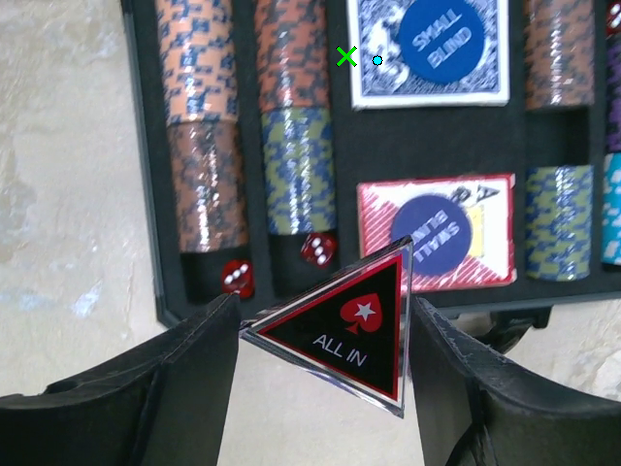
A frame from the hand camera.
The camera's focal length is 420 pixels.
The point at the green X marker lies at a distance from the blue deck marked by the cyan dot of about 1.8 cm.
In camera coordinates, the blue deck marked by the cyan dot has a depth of 22.9 cm.
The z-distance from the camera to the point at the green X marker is 23.4 cm.
